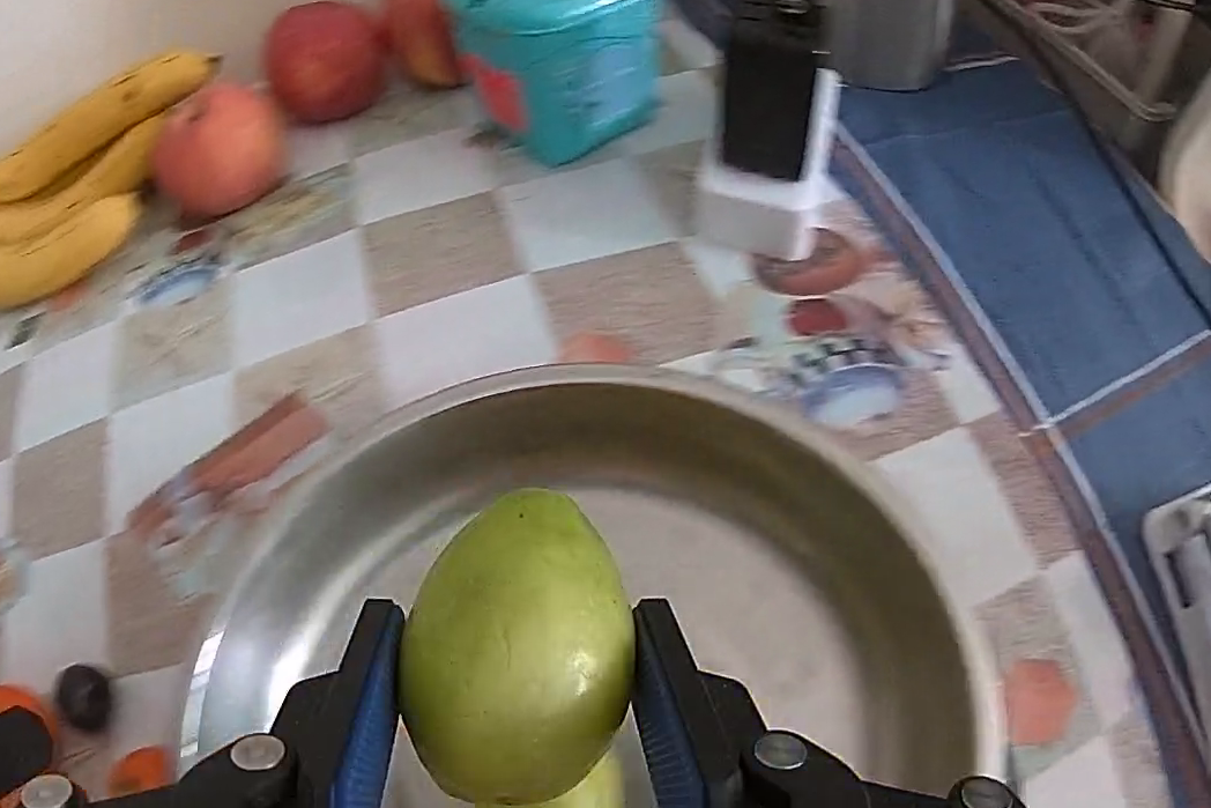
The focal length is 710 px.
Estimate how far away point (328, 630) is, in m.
0.22
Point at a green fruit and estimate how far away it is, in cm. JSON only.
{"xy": [514, 673], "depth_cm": 9.6}
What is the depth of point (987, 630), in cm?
18.2
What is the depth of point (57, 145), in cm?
33.5
